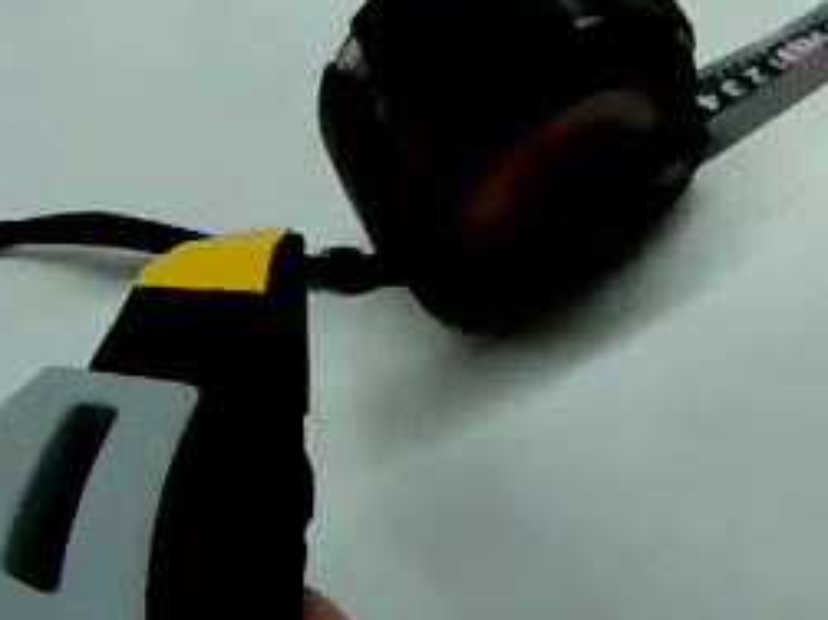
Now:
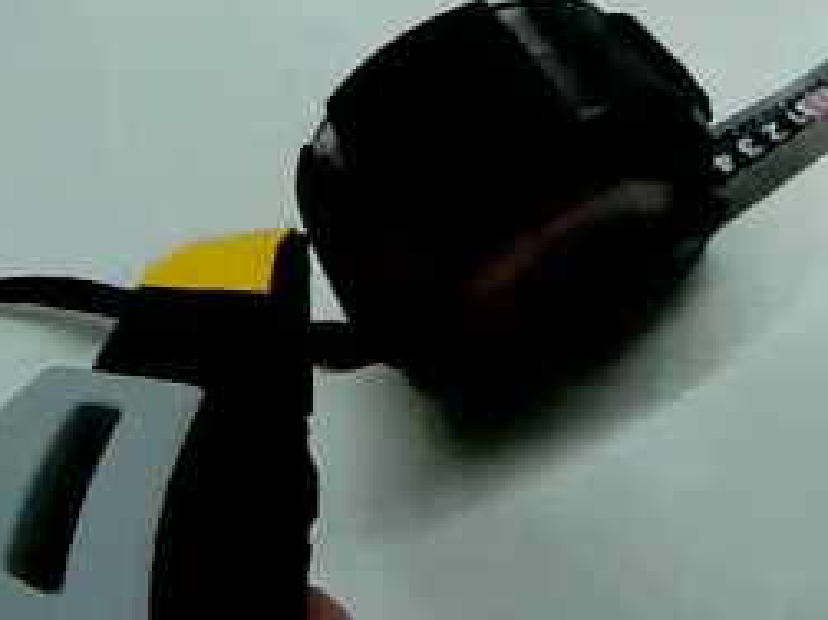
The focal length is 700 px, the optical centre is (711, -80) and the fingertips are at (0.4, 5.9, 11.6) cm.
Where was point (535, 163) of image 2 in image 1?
[537, 70]
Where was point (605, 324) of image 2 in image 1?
[596, 251]
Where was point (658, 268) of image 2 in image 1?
[644, 199]
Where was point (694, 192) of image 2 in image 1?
[680, 115]
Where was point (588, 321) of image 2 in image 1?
[580, 248]
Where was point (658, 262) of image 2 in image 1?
[644, 192]
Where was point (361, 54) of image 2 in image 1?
out of view
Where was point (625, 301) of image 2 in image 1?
[614, 229]
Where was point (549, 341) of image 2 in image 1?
[547, 256]
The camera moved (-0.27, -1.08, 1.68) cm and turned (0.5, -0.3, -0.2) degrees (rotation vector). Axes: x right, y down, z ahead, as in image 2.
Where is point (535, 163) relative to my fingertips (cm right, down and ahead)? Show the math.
Match in image 1: (537, 70)
Lens distortion: too large to triangulate
Estimated depth ~ 10.0 cm
Right of the camera ~ -2.7 cm
Down from the camera ~ 3.7 cm
From the fingertips = (right, down, depth) - fingertips = (-2.7, 3.7, 10.0) - (0.4, 5.9, 11.6) = (-3.1, -2.2, -1.6) cm
If I closed now, would that point be between the fingertips? no
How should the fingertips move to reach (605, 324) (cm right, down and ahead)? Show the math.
Match in image 1: (596, 251)
Lens distortion: too large to triangulate
Estimated depth ~ 14.3 cm
Right of the camera ~ -2.5 cm
Down from the camera ~ 9.5 cm
From the fingertips = (right, down, depth) - fingertips = (-2.5, 9.5, 14.3) - (0.4, 5.9, 11.6) = (-2.9, 3.6, 2.7) cm
If I closed now, would that point be between the fingertips? no
